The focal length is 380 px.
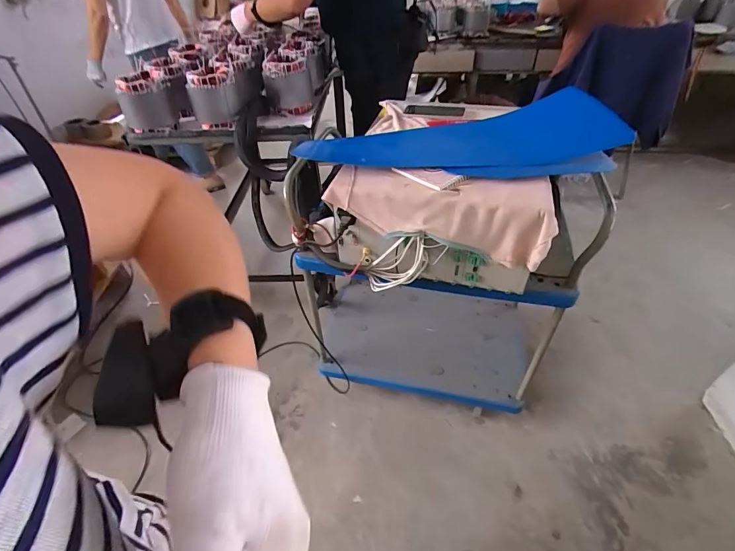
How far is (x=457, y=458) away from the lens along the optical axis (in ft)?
4.20

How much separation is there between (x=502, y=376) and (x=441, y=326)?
0.29m

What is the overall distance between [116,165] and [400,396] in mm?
1266

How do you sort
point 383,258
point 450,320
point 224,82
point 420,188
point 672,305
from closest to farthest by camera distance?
point 420,188 → point 383,258 → point 224,82 → point 450,320 → point 672,305

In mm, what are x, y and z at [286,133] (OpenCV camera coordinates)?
(-249, -438, 1174)

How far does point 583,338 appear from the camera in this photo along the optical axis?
1.60 metres

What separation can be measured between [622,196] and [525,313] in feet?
4.78

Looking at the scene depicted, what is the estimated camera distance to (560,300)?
88.5 cm

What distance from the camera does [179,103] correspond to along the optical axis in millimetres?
1267

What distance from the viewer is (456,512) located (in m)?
1.19

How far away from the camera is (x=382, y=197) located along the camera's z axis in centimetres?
78.5

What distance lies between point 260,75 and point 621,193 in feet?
7.55

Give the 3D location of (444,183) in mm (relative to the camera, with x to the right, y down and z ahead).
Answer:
(157, -189, 781)

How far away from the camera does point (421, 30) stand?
1.43m

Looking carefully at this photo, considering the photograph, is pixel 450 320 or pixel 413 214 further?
pixel 450 320

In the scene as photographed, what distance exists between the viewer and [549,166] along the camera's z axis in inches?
31.10

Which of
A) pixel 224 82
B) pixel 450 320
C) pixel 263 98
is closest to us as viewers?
pixel 224 82

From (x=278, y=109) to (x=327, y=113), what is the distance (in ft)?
2.16

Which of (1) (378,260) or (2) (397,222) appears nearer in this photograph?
(2) (397,222)

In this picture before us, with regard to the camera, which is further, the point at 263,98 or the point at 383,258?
the point at 263,98

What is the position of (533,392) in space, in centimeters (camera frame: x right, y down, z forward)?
(59.9, 42.2, 138.8)

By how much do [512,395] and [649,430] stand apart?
48.2 cm

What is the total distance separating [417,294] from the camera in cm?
155.7
